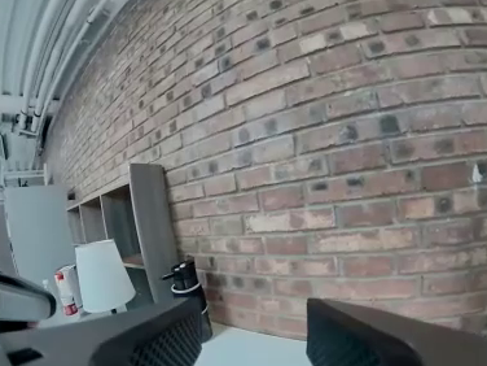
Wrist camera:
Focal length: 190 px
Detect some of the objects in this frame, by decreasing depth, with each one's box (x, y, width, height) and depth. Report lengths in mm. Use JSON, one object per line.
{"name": "gray wooden shelf", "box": [69, 164, 110, 145], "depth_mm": 551}
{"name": "white lamp shade", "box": [75, 240, 61, 73], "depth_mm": 429}

